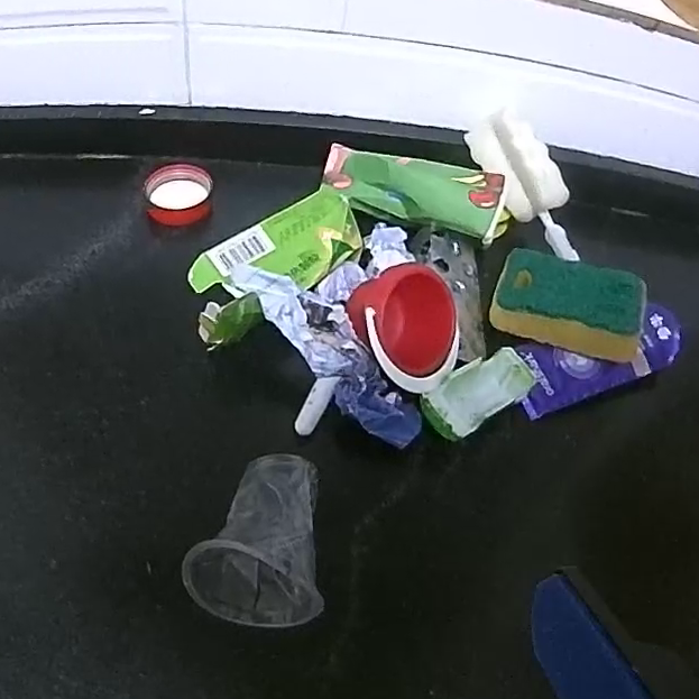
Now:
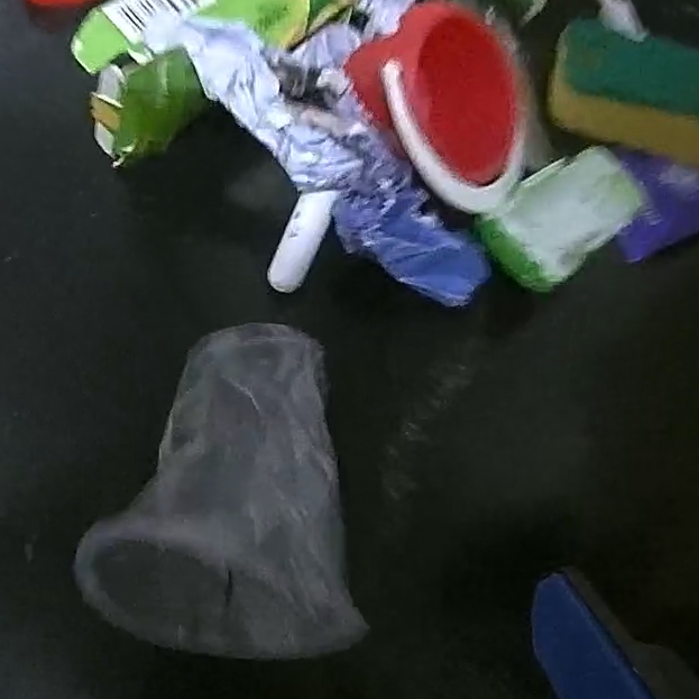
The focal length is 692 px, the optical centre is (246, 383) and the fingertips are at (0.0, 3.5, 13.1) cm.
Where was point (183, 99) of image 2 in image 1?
[252, 318]
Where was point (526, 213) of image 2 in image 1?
[454, 392]
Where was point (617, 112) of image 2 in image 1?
[530, 321]
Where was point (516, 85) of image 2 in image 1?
[457, 309]
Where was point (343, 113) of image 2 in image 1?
[342, 335]
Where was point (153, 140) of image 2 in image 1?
[232, 337]
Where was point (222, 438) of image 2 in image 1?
[260, 511]
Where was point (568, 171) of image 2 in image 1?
[488, 363]
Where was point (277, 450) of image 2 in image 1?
[288, 521]
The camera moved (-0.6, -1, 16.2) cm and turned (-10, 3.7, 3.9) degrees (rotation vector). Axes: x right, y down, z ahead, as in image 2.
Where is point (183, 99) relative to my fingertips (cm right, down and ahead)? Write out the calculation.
Same point in image 1: (252, 318)
Lens distortion: too large to triangulate
Depth ≈ 20.8 cm
Right of the camera ≈ -2.0 cm
Down from the camera ≈ -9.1 cm
From the fingertips = (right, down, depth) - fingertips = (-2.0, -9.1, 20.8) - (0.0, 3.5, 13.1) = (-2.0, -12.6, 7.7) cm
If I closed now, would that point be between the fingertips? no
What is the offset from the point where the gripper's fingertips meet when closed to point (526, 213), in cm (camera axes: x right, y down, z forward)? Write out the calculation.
Same point in image 1: (454, 392)
Lens distortion: too large to triangulate
Depth ≈ 21.3 cm
Right of the camera ≈ 9.4 cm
Down from the camera ≈ -5.7 cm
From the fingertips = (right, down, depth) - fingertips = (9.4, -5.7, 21.3) - (0.0, 3.5, 13.1) = (9.4, -9.2, 8.2) cm
If I closed now, would that point be between the fingertips? no
